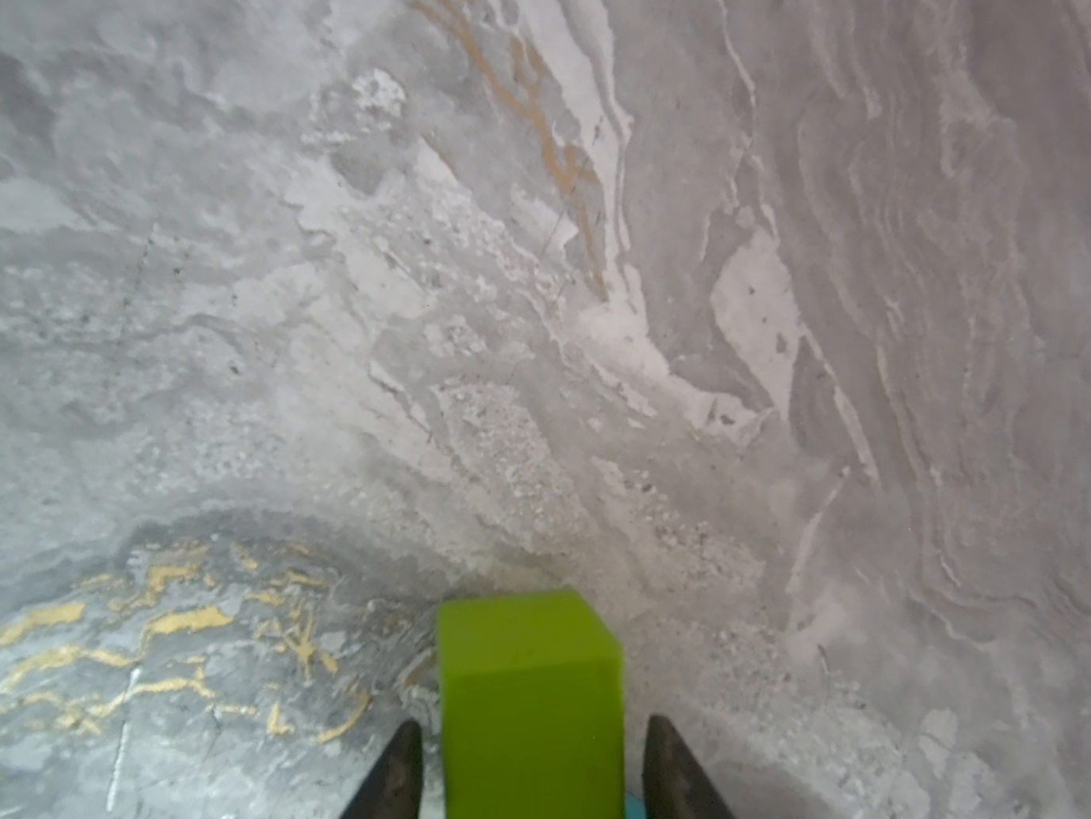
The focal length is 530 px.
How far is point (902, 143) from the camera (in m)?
0.12
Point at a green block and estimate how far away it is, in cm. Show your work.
Position in the image: (561, 793)
Endpoints: (443, 765), (623, 758)
Span in pixels = √((623 − 443)² + (765 − 758)²) = 180 px
Real span ≈ 2.7 cm
Distance = focal length × real span / span in pixels = 530 × 2.7 / 180 = 8.0 cm
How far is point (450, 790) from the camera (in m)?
0.08
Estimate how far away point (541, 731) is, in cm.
7.8
